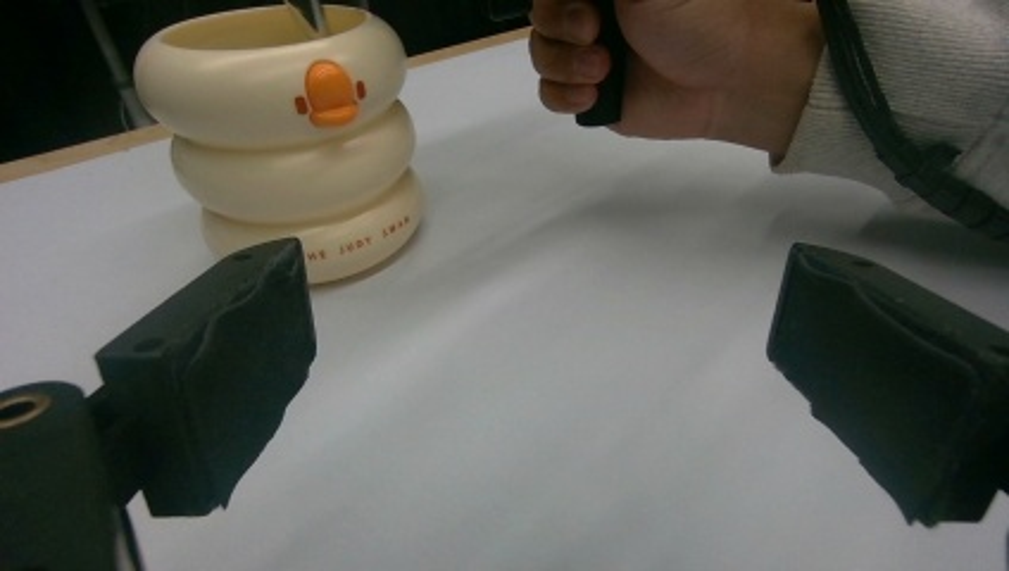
The breadth of the small orange duck beak at <331, 91> is about 2 centimeters.
